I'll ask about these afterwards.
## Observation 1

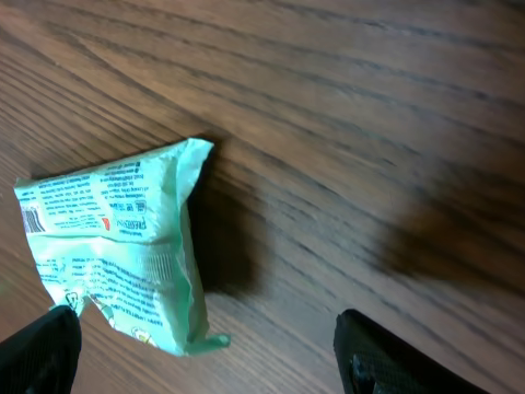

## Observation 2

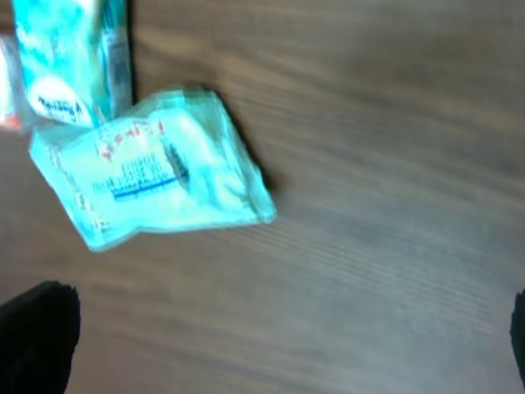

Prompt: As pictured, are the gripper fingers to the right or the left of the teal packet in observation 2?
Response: right

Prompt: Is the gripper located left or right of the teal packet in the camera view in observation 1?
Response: right

